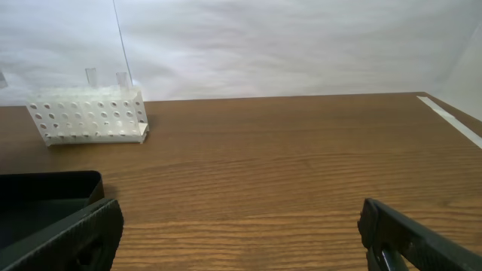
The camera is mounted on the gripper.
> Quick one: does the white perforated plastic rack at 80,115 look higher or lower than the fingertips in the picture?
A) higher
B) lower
A
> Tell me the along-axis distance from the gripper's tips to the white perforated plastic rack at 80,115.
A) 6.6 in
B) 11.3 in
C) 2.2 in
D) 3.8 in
B
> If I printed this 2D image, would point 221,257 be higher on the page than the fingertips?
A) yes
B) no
B
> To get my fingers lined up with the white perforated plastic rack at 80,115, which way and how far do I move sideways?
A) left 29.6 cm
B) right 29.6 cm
A
